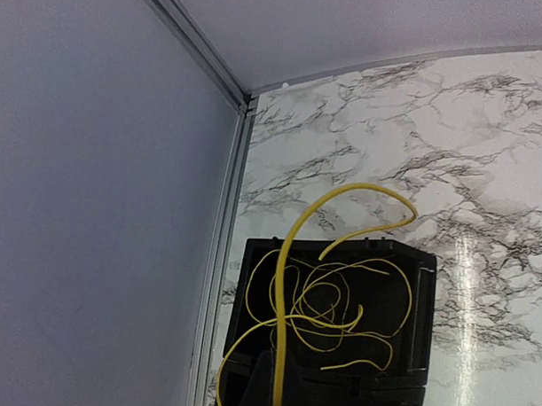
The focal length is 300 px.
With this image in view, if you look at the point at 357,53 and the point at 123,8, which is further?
the point at 357,53

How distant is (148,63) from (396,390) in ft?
1.596

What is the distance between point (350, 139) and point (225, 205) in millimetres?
226

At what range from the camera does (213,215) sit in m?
0.488

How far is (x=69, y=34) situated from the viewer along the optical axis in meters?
0.264

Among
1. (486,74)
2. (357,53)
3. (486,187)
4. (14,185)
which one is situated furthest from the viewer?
(357,53)

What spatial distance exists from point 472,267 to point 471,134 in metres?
0.170

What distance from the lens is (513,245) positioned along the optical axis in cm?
24.0

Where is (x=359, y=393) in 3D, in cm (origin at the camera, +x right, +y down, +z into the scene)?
(6.6, 14.3, 18.7)

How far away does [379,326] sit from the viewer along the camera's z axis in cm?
27.1

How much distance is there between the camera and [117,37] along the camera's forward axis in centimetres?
32.9

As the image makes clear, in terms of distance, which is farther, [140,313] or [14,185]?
[140,313]

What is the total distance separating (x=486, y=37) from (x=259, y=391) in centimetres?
55.1

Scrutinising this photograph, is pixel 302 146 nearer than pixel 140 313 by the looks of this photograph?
No

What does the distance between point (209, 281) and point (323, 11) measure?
450mm

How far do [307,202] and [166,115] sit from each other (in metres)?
0.240

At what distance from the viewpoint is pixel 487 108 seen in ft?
1.032

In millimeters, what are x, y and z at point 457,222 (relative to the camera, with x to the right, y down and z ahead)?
(201, 21, 280)

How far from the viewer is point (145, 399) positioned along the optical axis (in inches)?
12.18

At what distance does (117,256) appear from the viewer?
1.045ft

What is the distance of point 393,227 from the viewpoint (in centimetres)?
31.3

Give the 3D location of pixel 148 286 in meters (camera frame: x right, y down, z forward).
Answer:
(-0.157, 0.107, 0.353)

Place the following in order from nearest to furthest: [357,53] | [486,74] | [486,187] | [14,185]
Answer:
[14,185] → [486,187] → [486,74] → [357,53]
